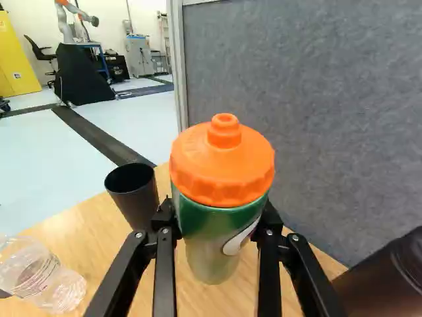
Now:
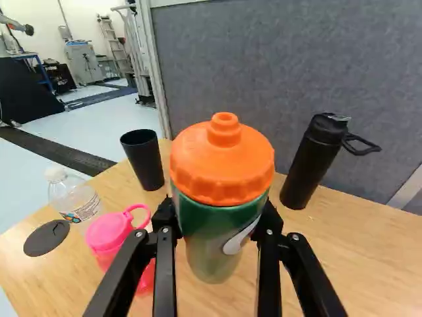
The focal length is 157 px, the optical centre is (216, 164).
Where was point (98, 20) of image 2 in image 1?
[158, 17]
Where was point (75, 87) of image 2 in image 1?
[128, 78]
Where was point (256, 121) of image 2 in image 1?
[299, 171]
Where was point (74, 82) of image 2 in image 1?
[128, 73]
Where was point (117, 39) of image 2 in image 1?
hidden
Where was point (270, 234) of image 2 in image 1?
on the gripper
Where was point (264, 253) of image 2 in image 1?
on the gripper
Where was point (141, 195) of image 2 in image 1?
hidden
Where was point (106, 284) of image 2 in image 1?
on the gripper
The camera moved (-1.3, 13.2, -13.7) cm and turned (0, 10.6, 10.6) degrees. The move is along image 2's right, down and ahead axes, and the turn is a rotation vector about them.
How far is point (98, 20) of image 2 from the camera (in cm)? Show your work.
Same point in image 1: (158, 17)
Lens distortion: too large to triangulate
Depth: about 468.5 cm
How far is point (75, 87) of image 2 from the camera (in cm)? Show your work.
Same point in image 1: (128, 78)
Lens distortion: small
Without the rotation = (128, 78) rotated by (0, -10.6, -10.6) degrees = (67, 89)
Shift in x = 67 - 75 = -8 px, too small to triangulate
Depth: about 443.0 cm
